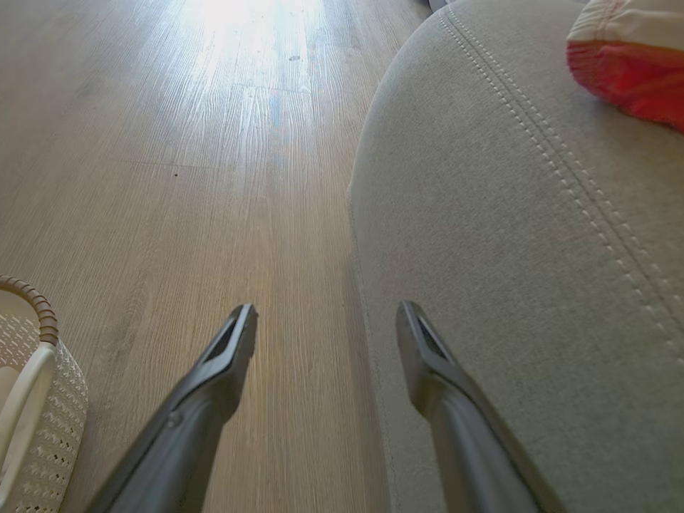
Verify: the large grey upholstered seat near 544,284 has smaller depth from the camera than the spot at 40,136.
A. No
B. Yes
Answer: B. Yes
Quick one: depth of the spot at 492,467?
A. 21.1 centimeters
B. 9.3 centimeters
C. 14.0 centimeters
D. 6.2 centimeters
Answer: D. 6.2 centimeters
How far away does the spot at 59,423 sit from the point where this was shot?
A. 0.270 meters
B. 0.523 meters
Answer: A. 0.270 meters
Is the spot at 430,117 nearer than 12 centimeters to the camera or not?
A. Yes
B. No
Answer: B. No
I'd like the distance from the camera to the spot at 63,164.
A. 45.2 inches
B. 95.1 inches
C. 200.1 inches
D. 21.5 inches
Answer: D. 21.5 inches
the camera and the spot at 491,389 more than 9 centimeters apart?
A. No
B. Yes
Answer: B. Yes
